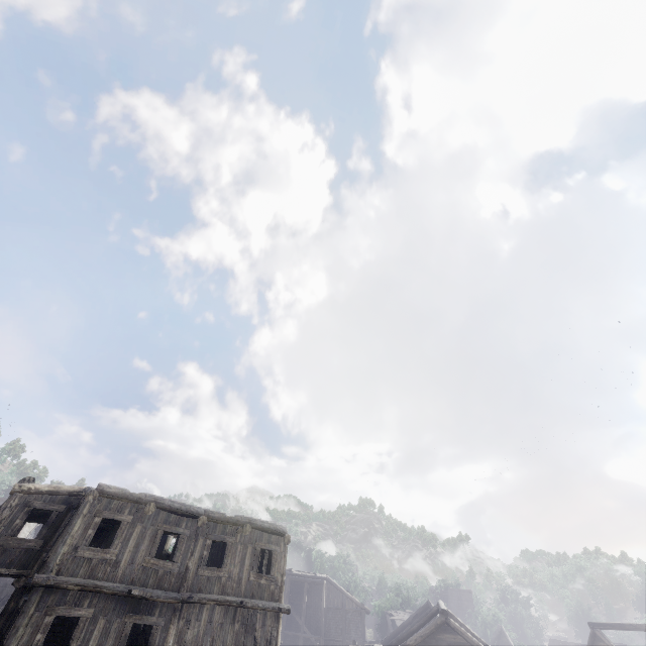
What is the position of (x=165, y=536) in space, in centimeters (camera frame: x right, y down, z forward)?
(-805, 1088, 1647)

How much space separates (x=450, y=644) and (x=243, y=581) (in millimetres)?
13251

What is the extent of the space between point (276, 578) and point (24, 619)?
29.0 ft

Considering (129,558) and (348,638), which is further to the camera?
(348,638)

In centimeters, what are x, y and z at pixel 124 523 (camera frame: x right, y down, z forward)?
(-764, 772, 1244)

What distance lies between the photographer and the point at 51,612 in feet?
33.3

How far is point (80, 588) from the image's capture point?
1077 centimetres

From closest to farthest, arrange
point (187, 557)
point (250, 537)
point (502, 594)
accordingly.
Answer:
point (187, 557)
point (250, 537)
point (502, 594)

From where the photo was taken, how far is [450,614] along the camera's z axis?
22094 millimetres

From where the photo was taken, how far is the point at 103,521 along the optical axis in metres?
15.4

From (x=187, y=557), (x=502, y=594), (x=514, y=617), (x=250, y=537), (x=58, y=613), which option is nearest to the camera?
(x=58, y=613)

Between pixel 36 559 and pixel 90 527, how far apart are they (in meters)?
2.55

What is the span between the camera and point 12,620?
1064 centimetres

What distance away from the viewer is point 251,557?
47.6 feet

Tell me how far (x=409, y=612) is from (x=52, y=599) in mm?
47119

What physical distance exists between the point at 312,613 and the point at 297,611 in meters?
1.93

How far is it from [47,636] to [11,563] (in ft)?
19.1

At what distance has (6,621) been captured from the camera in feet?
35.4

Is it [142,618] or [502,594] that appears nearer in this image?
[142,618]

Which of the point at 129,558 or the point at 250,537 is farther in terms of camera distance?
the point at 250,537

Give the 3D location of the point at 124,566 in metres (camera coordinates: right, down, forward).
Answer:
(-7.25, 8.91, 11.81)

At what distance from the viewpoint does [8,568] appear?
1155 centimetres

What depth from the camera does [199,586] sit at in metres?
12.9
